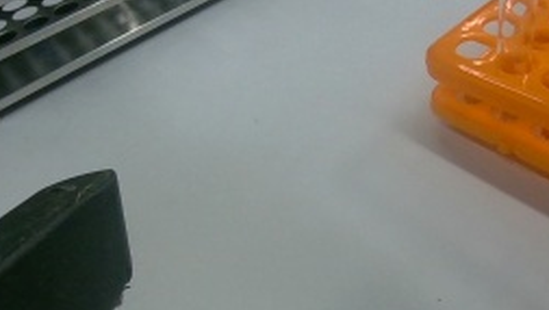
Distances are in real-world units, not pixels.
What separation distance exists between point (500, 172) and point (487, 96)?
4.2 cm

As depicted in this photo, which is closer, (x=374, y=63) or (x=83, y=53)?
(x=374, y=63)

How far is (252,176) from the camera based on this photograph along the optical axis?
262 millimetres

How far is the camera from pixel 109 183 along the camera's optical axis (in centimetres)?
8.4

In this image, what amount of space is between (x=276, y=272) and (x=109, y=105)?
192mm

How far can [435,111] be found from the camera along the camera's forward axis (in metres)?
0.246

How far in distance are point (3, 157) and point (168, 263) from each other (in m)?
0.162

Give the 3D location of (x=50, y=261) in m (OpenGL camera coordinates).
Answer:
(-0.031, -0.015, -0.069)

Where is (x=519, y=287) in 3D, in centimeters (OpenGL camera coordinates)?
(10.1, -5.4, -18.1)

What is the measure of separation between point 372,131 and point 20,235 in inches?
8.67

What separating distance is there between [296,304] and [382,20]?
0.759 ft

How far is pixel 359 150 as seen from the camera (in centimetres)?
25.8

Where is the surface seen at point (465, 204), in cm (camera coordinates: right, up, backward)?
(9.1, -2.4, -21.6)

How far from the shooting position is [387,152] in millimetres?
252

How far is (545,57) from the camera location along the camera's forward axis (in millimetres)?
204

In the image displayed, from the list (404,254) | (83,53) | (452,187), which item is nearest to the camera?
(404,254)

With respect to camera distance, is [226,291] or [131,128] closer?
[226,291]

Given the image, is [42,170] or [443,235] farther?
[42,170]

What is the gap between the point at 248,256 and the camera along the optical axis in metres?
0.224

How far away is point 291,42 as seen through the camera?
353mm

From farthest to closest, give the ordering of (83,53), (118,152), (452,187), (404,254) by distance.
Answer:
(83,53) → (118,152) → (452,187) → (404,254)

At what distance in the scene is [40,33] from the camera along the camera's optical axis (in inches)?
13.81

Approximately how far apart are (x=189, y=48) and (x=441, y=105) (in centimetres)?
20.9
